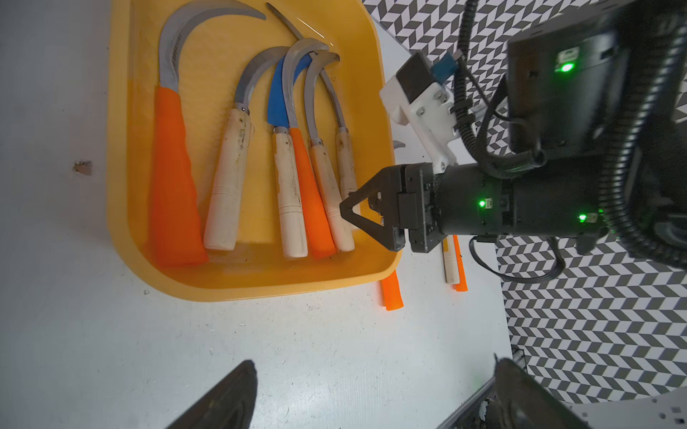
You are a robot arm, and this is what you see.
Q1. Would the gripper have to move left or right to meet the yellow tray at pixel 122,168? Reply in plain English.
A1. That's left.

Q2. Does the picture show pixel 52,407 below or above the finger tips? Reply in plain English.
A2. Pixel 52,407 appears below the finger tips in the picture.

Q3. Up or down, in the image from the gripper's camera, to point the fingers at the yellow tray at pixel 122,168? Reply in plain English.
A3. I'd say up.

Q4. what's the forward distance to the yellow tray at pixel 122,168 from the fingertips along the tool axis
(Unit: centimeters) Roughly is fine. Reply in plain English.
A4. Approx. 7 cm.

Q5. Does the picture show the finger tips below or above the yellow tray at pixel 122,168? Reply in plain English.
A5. The finger tips appear below the yellow tray at pixel 122,168 in the picture.

